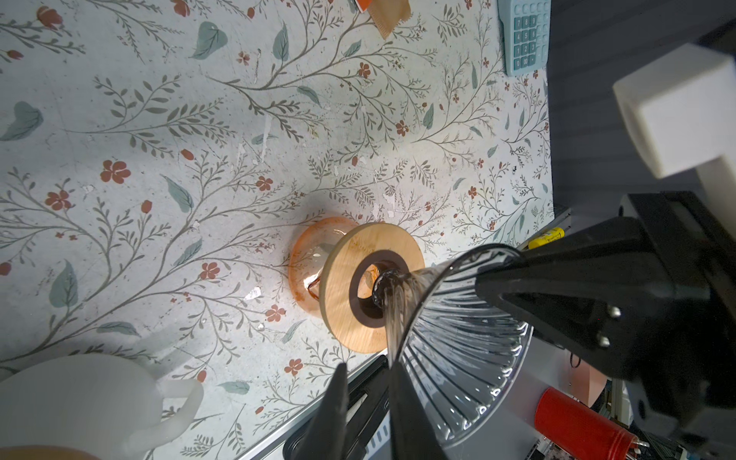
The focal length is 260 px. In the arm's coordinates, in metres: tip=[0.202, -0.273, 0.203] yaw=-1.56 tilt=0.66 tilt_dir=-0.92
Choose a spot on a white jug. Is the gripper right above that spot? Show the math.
White jug: at (85, 403)
Going straight down, the gripper lands at: (262, 269)
Gap right in the image ≈ -0.112 m
Gap up in the image ≈ -0.052 m
Image right, in the arm's axes = (cos(yaw), sin(yaw)) = (cos(-1.56), sin(-1.56)) = (0.011, -1.000)
Image up, in the arm's axes = (-sin(yaw), cos(yaw)) = (1.000, 0.011)
Move = gap right × image right + gap up × image up = -0.112 × (0.011, -1.000) + (-0.052) × (1.000, 0.011) = (-0.053, 0.111) m
New position = tip + move = (0.202, -0.273) + (-0.053, 0.111) = (0.149, -0.162) m
Length of the move = √((-0.053)² + 0.111²) = 0.123 m
Lined up (within 0.02 m)? 0.123 ≥ 0.02, so no
